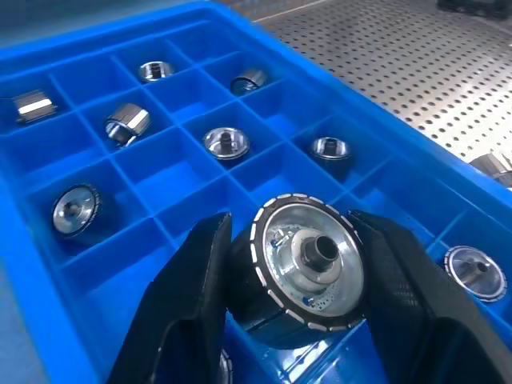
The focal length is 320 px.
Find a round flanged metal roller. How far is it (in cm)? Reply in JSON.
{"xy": [296, 287], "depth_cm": 7.8}
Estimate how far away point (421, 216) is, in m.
0.21
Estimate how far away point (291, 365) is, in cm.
15.1
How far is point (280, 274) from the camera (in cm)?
7.8
